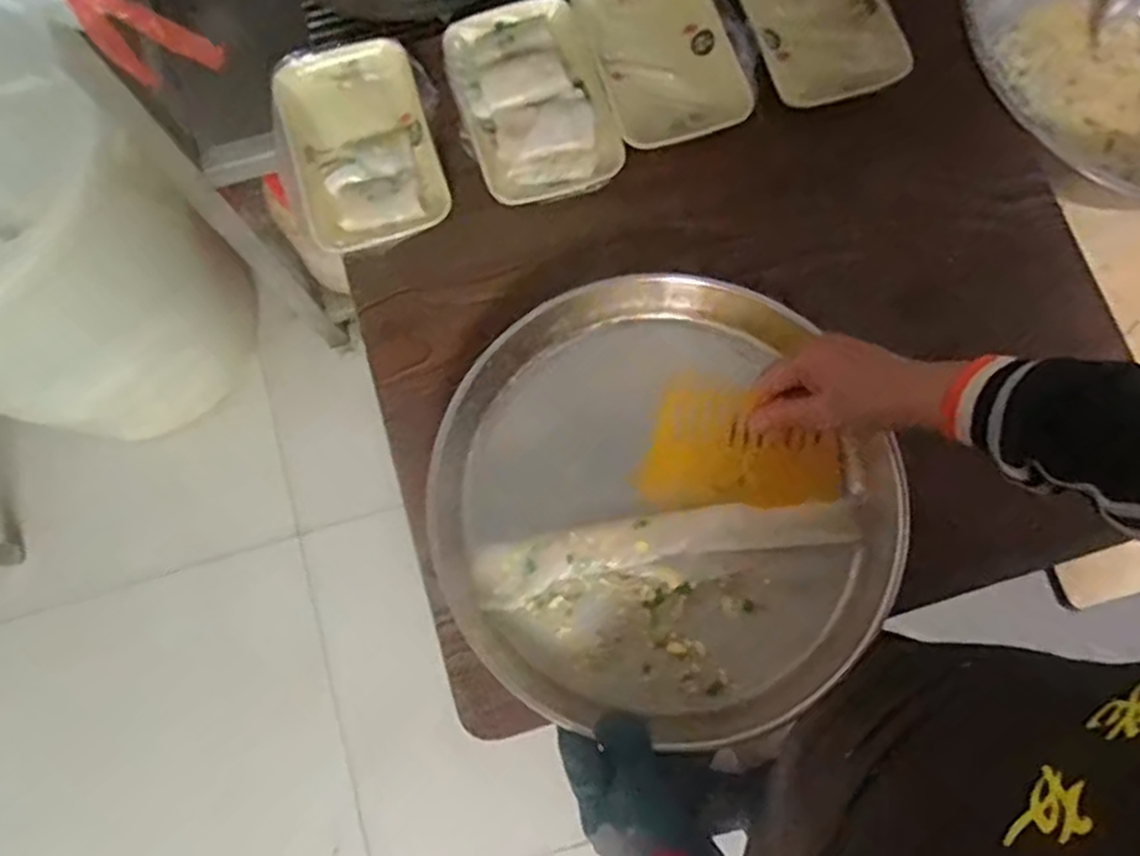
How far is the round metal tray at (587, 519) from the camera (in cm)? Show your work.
Endpoints: (426, 512), (910, 512)
Real size ≈ 36.8 cm
Size in pixels = 910 - 426 = 484 px
Focal length ≈ 780 px
Depth = focal length * real size / size in pixels = 780 * 36.8 / 484 = 59.3 cm
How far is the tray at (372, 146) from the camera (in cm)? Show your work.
Endpoints: (327, 49), (386, 244)
Real size ≈ 17.6 cm
Size in pixels = sqrt((386 - 327)^2 + (244 - 49)^2) = 204 px
Depth = focal length * real size / size in pixels = 780 * 17.6 / 204 = 67.3 cm
